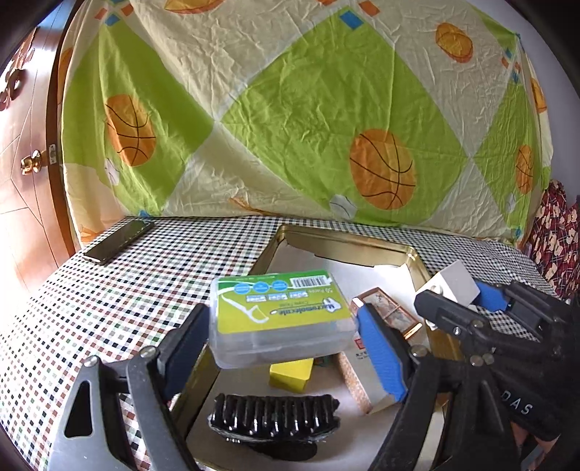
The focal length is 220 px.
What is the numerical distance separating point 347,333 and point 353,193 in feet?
1.153

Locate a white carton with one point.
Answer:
[373,384]

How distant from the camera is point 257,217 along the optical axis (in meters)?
0.454

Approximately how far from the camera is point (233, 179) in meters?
0.408

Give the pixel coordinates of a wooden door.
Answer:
[22, 163]

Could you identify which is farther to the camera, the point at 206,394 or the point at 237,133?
the point at 237,133

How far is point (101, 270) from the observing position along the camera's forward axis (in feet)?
0.854

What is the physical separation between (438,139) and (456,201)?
158mm

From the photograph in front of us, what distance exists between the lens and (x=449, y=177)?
1.227 ft

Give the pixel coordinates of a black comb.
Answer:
(276, 420)

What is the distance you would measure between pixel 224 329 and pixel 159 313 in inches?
6.40

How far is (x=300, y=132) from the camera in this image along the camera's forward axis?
348 mm

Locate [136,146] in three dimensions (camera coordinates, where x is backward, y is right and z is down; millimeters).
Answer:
(-338, -294, -202)

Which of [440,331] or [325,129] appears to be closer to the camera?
[440,331]

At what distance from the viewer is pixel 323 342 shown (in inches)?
4.07

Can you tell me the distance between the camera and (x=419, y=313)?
120 millimetres

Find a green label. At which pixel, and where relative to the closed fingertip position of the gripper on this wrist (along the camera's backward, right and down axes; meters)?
(279, 319), offset (0.025, -0.002, 0.000)

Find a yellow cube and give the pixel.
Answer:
[290, 375]

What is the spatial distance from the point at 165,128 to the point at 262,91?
19.6 cm

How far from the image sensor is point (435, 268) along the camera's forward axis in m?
0.326

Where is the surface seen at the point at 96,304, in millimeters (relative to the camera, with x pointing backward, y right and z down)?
(-199, -236, 72)

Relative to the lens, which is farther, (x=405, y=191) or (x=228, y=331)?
(x=405, y=191)

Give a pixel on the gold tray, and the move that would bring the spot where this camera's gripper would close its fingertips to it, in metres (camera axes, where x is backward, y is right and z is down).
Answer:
(348, 241), offset (-0.172, 0.091, -0.044)
